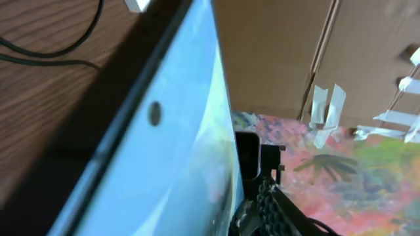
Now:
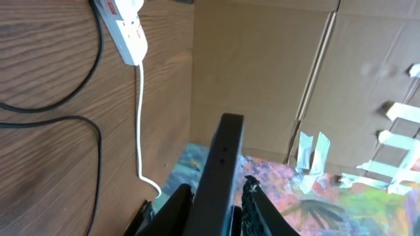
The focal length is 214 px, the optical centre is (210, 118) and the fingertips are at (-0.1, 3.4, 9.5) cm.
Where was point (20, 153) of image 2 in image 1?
[38, 100]
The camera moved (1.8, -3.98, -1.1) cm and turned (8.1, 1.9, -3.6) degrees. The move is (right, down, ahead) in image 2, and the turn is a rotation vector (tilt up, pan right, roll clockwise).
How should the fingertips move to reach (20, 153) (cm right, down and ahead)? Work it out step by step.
Match in image 1: (38, 100)
Lens distortion: small
With the camera's turn undone = (38, 100) rotated by (-8.1, -1.9, 3.6) degrees = (28, 119)
Disparity in y = 119 − 153 = -34 px
Pixels from centre = 119 − 118 = 1 px
Depth = (focal length × move down − pixels from centre × move ahead) / disparity = (214 × (-3.98) − 1 × (-1.1)) / (-34) = (-851.72 − (-1.1)) / (-34) = -850.62 / (-34) = 25.0 cm
Right of the camera ≈ -22.5 cm
Down from the camera ≈ 4.1 cm
Offset = (right, down, depth) − fingertips = (-22.5, 4.1, 25.0) − (-0.1, 3.4, 9.5) = (-22.4, 0.7, 15.5) cm
Between the fingers? no
